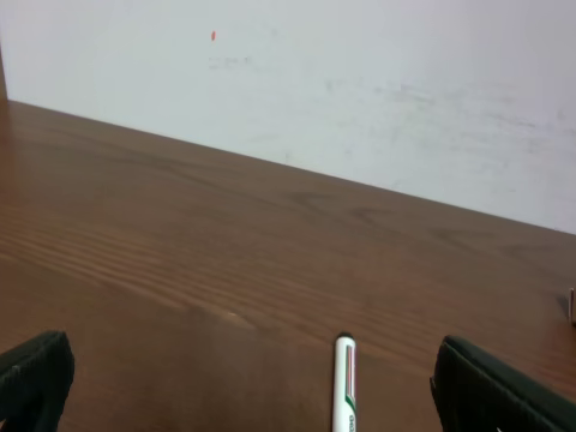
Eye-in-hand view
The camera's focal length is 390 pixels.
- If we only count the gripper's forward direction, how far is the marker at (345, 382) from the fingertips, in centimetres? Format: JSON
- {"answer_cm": 12.7}
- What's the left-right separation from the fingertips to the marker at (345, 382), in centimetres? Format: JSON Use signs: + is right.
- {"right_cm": 6.9}
